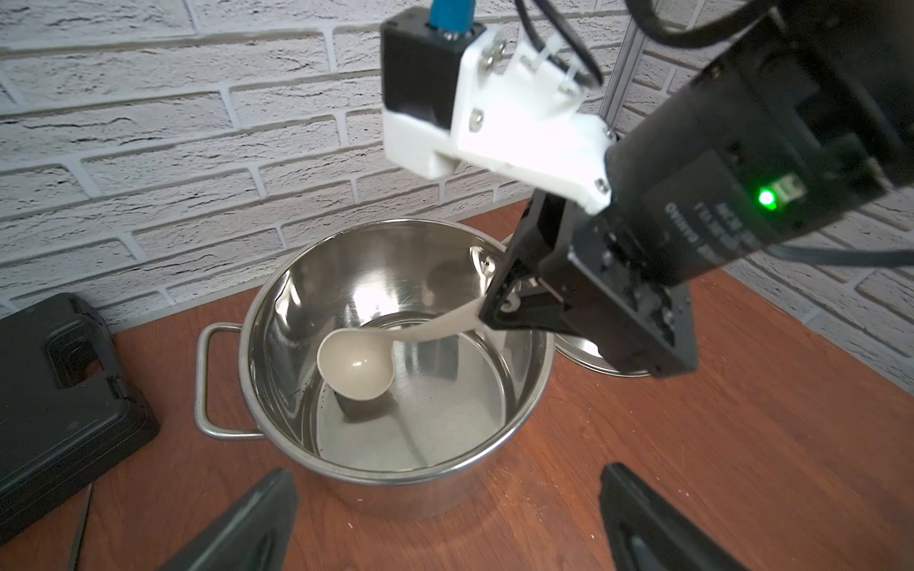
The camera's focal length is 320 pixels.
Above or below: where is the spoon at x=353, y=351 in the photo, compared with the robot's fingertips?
Above
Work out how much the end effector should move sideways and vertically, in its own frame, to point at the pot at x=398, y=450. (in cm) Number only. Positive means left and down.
(+5.8, +22.0)
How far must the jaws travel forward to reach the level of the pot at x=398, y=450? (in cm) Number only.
18.3
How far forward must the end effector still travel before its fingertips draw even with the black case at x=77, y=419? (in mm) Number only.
164
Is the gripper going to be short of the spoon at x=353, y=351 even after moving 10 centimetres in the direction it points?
Yep
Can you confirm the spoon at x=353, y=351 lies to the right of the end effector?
Nope
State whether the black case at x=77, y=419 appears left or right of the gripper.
left
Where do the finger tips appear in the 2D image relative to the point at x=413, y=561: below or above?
Above
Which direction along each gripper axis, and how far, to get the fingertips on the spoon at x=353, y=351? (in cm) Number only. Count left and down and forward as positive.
(+10.8, +12.8, +23.0)
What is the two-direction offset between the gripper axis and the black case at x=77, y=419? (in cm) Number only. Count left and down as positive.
(+36.4, +15.5)
